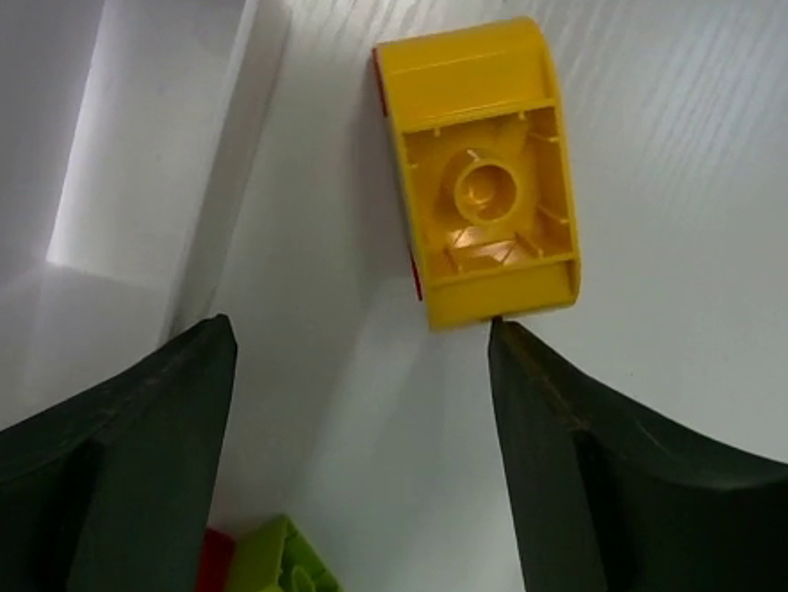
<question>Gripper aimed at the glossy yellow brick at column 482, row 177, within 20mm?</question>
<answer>no</answer>
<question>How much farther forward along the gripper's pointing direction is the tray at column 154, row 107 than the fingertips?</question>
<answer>65mm</answer>
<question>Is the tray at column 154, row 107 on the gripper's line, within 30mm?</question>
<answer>no</answer>
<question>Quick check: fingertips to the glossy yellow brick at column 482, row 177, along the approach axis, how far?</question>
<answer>17mm</answer>
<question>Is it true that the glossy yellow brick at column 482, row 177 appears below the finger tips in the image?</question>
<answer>no</answer>
